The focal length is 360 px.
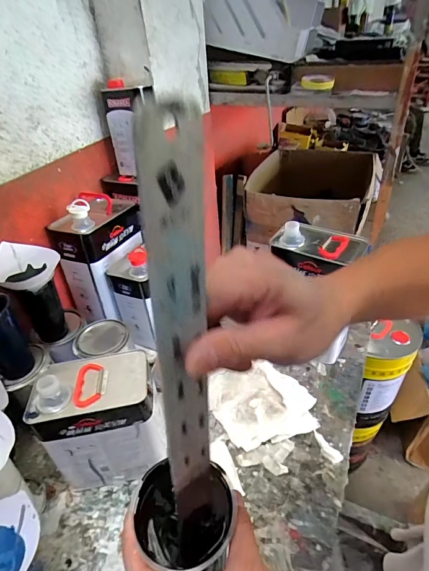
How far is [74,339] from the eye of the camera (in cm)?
68.7

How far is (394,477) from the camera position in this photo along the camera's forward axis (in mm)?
1328

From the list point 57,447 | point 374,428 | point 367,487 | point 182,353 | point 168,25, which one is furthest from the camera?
point 367,487

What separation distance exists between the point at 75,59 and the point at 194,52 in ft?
0.92

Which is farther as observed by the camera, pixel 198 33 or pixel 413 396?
pixel 413 396

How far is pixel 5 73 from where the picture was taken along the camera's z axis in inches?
22.86

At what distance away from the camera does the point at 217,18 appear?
2.827ft

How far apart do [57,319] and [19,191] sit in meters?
0.25

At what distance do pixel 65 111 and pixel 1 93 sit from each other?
0.13 meters

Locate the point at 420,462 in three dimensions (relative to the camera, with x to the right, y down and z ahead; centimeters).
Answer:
(76.8, 66.2, 133.5)

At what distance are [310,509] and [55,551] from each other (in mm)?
379

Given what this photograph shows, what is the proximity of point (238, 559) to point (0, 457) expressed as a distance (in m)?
0.38

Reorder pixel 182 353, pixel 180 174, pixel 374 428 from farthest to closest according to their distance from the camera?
pixel 374 428 > pixel 182 353 > pixel 180 174

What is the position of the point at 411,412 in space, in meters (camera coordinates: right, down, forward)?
(0.663, 0.425, 1.198)

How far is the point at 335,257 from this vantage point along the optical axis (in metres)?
0.64

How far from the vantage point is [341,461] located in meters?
0.60

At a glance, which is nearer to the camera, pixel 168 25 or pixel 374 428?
pixel 168 25

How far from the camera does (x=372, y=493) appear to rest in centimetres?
130.3

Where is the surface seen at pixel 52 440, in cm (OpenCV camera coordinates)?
(-22.7, 21.7, 50.1)

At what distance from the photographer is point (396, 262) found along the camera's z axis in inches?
12.33

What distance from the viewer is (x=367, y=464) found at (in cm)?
137.0

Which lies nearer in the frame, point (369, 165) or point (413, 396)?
point (413, 396)

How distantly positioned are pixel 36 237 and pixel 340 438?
2.254ft
